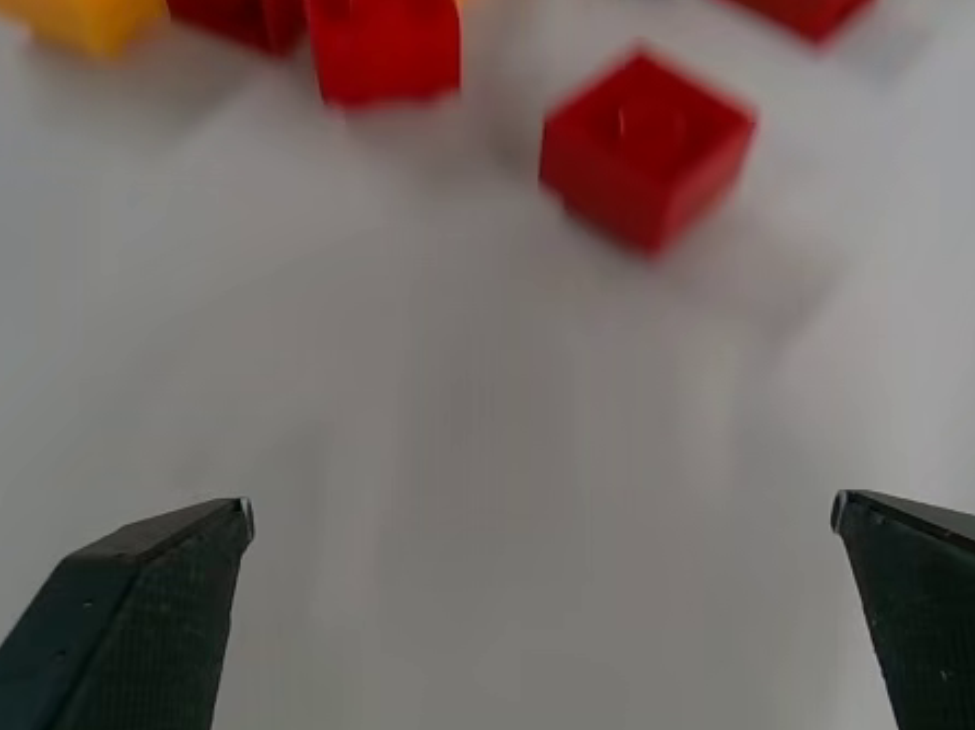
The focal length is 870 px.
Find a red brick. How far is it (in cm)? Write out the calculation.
Pixel: (650, 140)
Endpoints: (574, 215), (704, 86)
Size in pixels = sqrt((704 - 574)^2 + (215 - 86)^2) = 183 px
Actual size: about 4.0 cm
Distance = focal length * actual size / size in pixels = 870 * 4.0 / 183 = 19.0 cm
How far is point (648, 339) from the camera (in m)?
0.184
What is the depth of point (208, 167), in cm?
20.2
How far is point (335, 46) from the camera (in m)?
0.195
